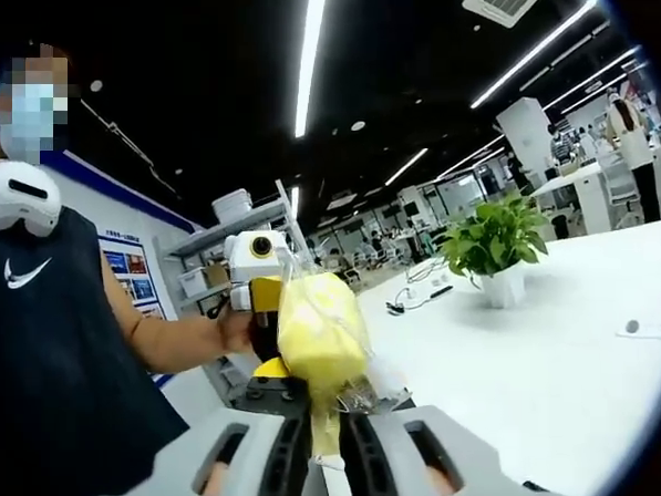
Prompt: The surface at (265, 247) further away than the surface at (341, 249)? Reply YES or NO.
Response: NO.

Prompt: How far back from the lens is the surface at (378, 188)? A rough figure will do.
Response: Approximately 5.6 m.

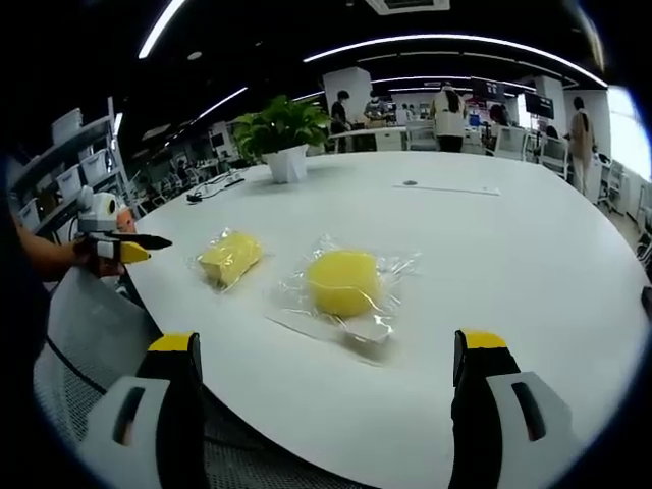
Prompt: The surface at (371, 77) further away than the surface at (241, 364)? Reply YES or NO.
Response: YES.

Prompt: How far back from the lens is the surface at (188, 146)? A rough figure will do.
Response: Approximately 4.6 m.

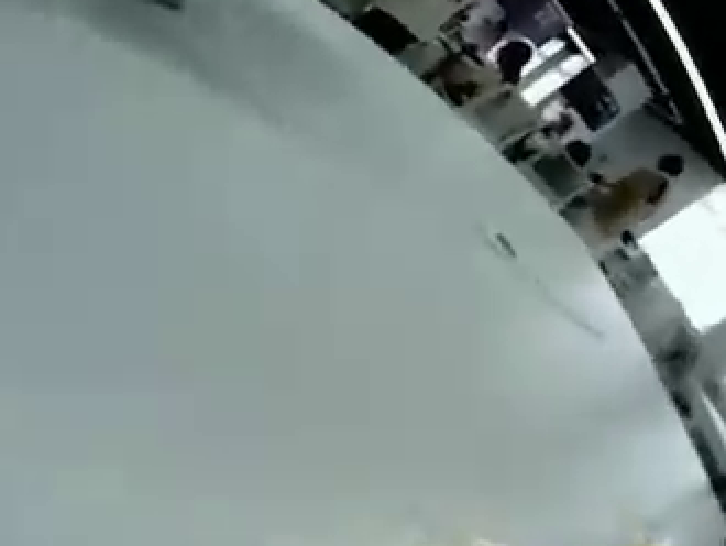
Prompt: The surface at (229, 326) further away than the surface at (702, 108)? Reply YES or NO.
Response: NO.

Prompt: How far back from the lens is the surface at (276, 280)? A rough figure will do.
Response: Approximately 0.2 m.

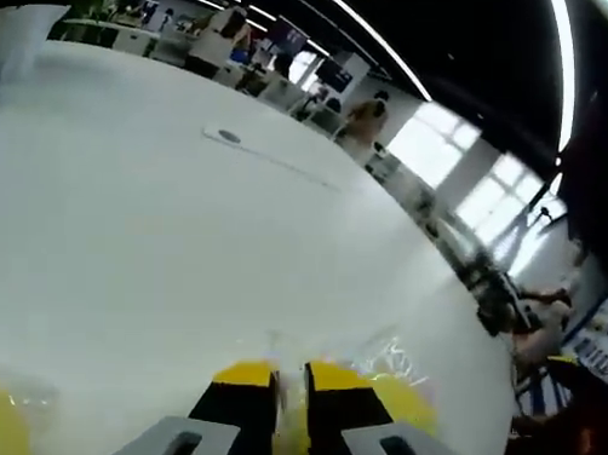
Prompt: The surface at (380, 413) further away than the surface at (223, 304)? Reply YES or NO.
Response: NO.

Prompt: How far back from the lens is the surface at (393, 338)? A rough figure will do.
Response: Approximately 0.2 m.

